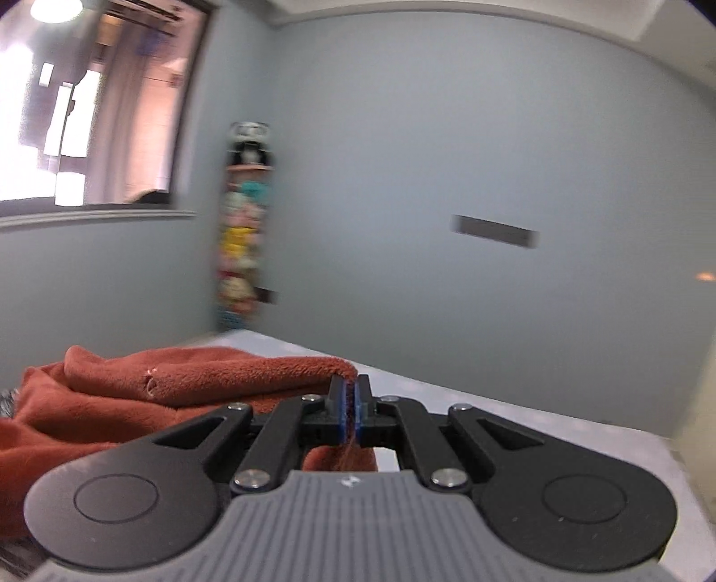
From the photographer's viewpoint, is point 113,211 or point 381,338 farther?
point 381,338

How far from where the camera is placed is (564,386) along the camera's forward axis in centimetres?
148.2

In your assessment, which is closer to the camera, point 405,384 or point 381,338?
point 405,384

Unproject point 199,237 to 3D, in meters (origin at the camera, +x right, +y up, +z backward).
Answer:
(-0.923, 0.378, -1.819)

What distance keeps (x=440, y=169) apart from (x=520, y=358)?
3.488 feet

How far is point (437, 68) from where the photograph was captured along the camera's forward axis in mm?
1493

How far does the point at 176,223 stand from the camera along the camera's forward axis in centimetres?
164.5

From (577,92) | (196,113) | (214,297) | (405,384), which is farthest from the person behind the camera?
(214,297)

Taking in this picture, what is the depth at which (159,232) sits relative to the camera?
1.544 metres

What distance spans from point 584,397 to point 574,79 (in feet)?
5.719

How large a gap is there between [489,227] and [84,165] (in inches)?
80.84

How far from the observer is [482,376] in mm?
1644

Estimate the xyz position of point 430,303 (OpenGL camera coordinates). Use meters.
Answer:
(0.391, -0.011, -1.714)

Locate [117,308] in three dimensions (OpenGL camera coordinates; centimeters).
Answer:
(-120.3, -3.8, -138.9)

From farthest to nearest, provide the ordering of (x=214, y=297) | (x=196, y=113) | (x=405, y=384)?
(x=214, y=297) → (x=196, y=113) → (x=405, y=384)

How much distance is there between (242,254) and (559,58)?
7.266ft

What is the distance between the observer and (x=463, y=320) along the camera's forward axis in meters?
1.658

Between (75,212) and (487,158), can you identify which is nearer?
(75,212)

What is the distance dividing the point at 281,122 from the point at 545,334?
1.957m

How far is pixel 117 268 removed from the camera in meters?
1.355

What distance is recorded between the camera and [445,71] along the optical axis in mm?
1485

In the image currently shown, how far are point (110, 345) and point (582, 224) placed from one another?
2478 mm

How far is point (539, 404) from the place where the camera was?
5.056ft
